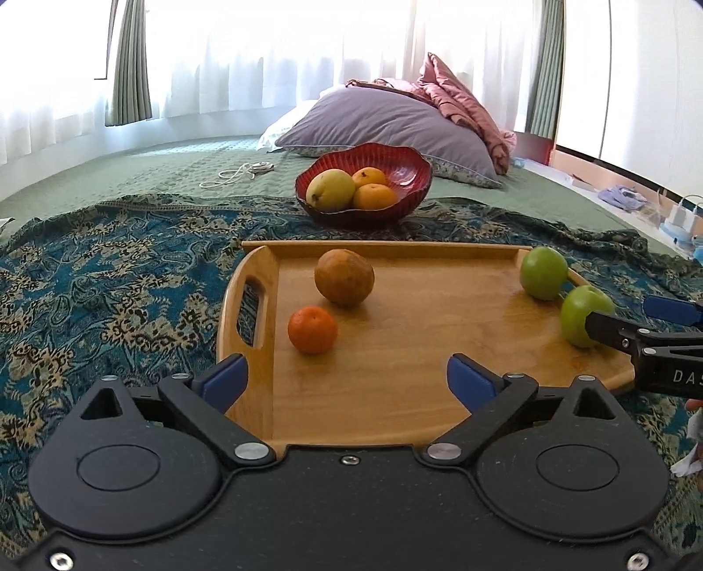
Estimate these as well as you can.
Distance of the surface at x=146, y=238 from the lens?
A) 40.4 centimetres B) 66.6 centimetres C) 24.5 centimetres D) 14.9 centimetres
A

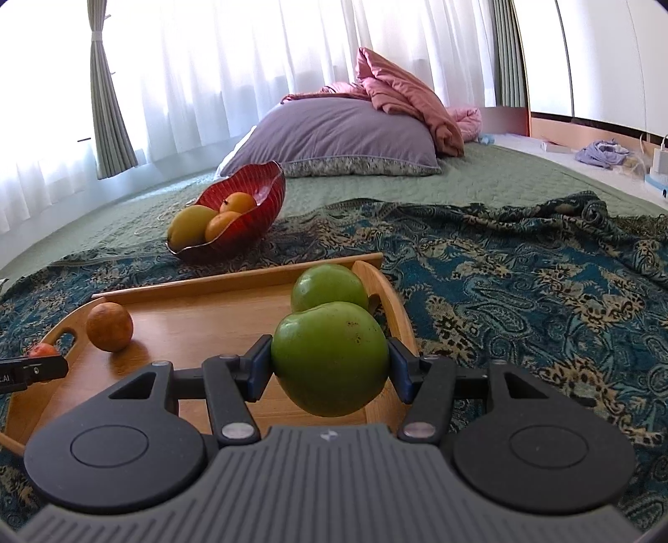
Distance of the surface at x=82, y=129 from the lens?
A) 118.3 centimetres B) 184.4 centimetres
A

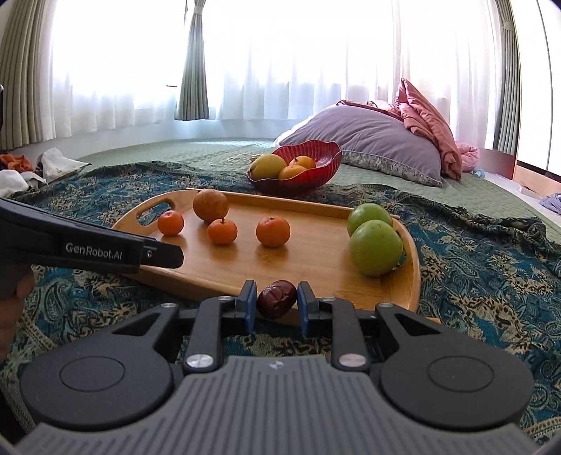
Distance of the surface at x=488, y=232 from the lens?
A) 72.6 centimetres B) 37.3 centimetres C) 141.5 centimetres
B

